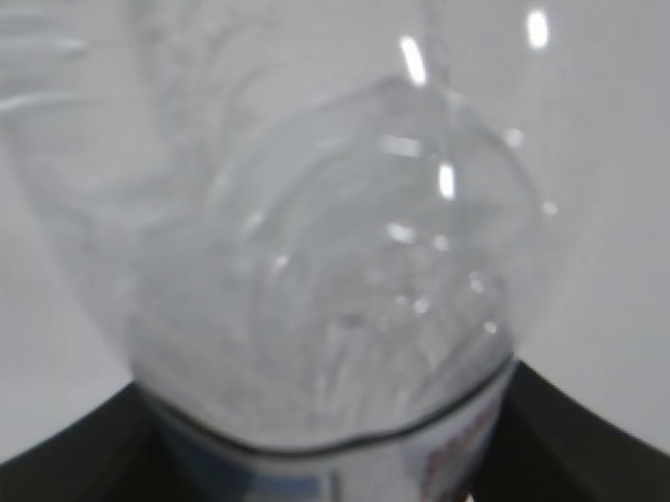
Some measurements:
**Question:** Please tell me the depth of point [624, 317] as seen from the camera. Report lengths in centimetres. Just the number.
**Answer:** 28.8

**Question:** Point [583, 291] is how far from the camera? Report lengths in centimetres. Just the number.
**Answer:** 29.9

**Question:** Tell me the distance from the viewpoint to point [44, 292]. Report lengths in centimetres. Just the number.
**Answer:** 31.6

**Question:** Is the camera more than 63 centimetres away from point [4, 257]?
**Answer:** no

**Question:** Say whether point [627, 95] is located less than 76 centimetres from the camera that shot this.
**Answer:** yes

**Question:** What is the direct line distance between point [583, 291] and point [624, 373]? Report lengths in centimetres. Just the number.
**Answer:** 4.9

